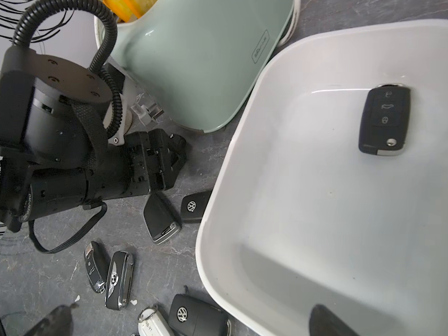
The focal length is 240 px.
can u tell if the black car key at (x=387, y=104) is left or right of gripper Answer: Right
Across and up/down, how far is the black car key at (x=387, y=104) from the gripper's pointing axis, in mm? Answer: 175 mm right; 41 mm up
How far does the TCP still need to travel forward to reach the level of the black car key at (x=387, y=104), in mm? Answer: 159 mm
